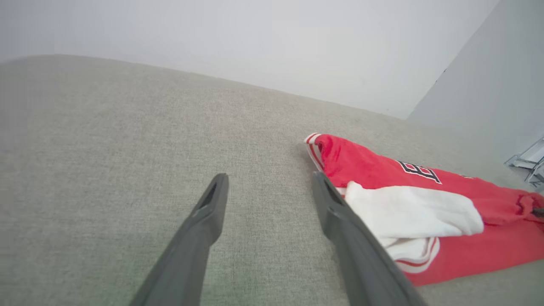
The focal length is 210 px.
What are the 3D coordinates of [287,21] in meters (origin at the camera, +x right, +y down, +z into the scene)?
(0.037, -0.299, 0.502)

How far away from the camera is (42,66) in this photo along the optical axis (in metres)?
0.29

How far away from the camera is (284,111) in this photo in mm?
337

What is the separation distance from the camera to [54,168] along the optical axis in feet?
0.55

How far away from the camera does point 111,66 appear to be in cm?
32.3

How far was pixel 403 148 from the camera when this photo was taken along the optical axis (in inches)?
13.90

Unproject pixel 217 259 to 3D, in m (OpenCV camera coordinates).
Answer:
(-0.040, 0.083, 0.151)

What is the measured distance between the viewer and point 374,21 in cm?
53.6

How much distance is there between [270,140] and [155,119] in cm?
14.0

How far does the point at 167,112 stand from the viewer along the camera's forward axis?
261 millimetres

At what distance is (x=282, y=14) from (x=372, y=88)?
0.38 metres

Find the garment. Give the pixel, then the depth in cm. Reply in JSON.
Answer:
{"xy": [369, 169], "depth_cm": 22.5}

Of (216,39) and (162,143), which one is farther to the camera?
(216,39)

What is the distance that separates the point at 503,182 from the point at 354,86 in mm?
423

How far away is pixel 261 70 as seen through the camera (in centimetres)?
57.0

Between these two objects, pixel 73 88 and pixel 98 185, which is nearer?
pixel 98 185

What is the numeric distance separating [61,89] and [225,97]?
0.679ft

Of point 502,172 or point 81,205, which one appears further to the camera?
point 502,172
